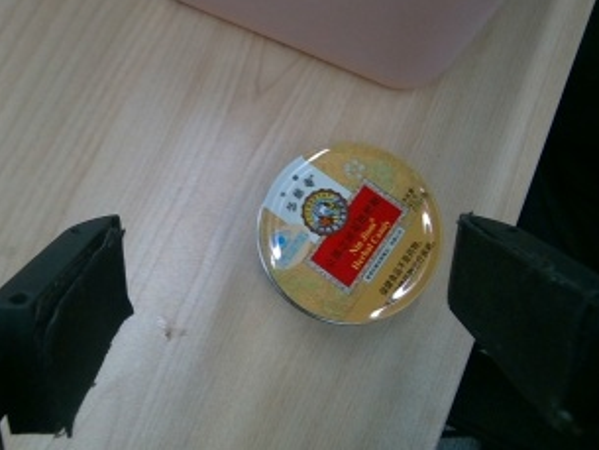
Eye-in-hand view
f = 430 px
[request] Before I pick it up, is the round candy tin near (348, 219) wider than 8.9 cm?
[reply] no
